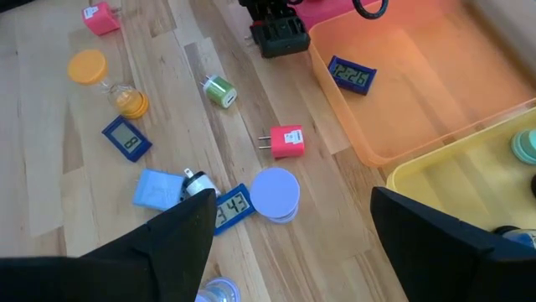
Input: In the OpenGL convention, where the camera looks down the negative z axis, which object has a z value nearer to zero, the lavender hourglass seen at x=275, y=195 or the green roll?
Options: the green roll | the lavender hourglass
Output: the lavender hourglass
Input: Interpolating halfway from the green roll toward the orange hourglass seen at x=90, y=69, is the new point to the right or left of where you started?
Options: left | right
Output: left
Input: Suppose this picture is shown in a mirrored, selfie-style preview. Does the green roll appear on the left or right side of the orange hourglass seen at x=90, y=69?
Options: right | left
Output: left
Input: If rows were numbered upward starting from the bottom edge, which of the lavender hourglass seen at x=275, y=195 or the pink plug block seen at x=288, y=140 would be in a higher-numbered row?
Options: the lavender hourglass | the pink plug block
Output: the pink plug block
